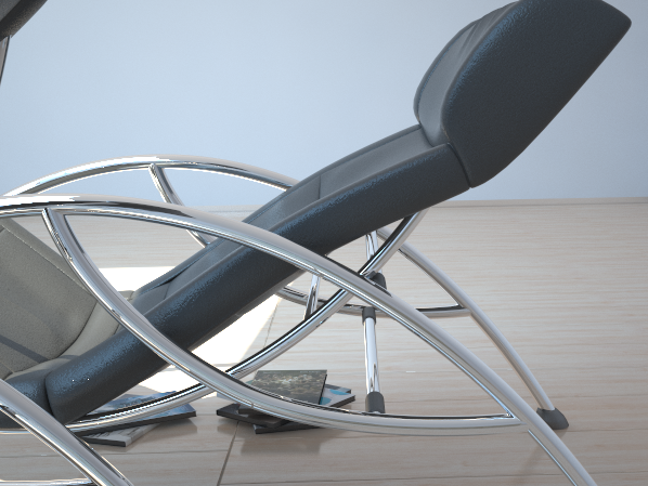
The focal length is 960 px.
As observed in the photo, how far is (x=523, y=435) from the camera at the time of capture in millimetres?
2218

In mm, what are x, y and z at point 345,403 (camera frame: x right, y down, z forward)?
(53, 403, 2396)

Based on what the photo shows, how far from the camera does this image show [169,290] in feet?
6.75

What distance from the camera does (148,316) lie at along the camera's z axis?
153 centimetres

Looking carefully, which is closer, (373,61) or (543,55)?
(543,55)

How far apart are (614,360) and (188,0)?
165 inches

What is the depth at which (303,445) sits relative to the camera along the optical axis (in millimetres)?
2214

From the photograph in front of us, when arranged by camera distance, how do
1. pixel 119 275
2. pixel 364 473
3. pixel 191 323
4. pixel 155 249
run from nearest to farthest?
pixel 191 323
pixel 364 473
pixel 119 275
pixel 155 249

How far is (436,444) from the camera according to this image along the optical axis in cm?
219

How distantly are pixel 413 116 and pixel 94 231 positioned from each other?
211cm

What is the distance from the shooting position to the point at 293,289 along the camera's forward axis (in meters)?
2.24

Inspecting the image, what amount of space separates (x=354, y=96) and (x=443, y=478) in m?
4.45

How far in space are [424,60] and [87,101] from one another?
2.15 metres

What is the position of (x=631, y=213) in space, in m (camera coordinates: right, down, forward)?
(1.87, -0.18, 5.78)

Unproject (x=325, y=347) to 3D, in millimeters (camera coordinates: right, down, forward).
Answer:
(5, 333, 3031)

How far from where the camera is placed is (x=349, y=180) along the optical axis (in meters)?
1.93

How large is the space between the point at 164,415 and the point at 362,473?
584mm

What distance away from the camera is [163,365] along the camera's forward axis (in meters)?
1.55

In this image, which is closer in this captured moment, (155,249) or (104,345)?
(104,345)

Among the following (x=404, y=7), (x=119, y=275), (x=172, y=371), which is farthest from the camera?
(x=404, y=7)

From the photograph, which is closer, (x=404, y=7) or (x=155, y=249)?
(x=155, y=249)

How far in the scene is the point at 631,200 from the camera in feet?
20.5

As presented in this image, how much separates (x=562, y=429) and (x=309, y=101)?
4244 millimetres
